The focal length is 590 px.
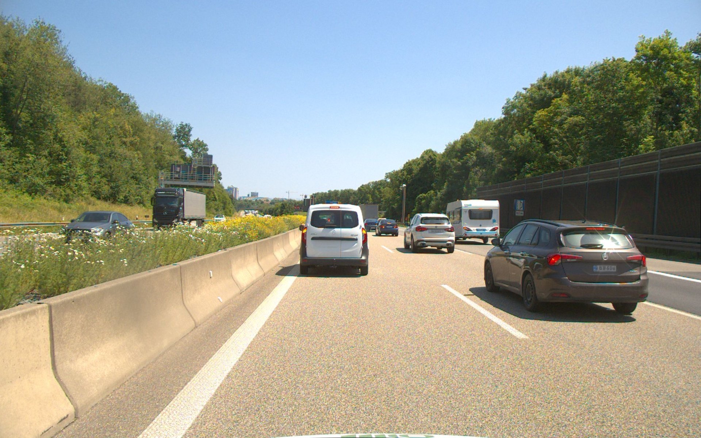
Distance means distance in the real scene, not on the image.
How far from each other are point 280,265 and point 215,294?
8534 mm

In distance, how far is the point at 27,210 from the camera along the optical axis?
1997 inches

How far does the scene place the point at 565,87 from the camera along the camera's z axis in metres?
58.7

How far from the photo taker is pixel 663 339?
7.61 meters

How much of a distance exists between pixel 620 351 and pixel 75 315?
580cm

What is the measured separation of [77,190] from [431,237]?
5815 centimetres

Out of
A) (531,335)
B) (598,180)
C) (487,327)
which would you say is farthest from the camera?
(598,180)

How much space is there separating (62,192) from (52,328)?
69.3 m

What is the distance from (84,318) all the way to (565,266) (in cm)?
655

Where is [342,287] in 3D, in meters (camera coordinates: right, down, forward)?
(-0.29, 1.48, 12.66)

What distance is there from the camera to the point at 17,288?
16.6ft

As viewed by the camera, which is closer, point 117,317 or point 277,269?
point 117,317

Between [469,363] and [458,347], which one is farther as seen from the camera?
[458,347]

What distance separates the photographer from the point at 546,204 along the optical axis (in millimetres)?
43693

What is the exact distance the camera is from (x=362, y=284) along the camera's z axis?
43.5ft

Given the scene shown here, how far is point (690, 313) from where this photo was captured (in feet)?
32.3

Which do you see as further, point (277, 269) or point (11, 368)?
point (277, 269)

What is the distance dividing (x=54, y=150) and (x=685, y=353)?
6982cm

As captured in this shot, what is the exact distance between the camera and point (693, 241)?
25844mm

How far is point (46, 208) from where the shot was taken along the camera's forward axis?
54.4m

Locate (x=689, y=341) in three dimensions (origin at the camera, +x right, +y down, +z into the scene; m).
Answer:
(4.28, 1.54, 7.57)

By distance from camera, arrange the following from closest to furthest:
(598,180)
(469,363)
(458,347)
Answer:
(469,363) → (458,347) → (598,180)

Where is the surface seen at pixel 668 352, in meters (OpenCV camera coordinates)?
(3.66, 1.53, 6.91)
